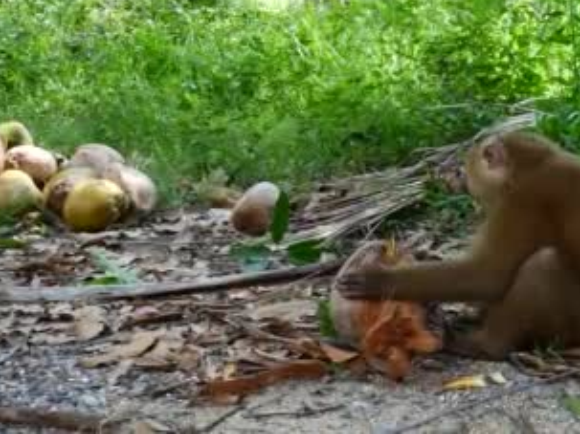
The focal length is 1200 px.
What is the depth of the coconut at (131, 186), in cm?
569.5
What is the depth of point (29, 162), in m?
5.754
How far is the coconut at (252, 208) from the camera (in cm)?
520.3
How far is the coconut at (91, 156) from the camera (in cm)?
591.8
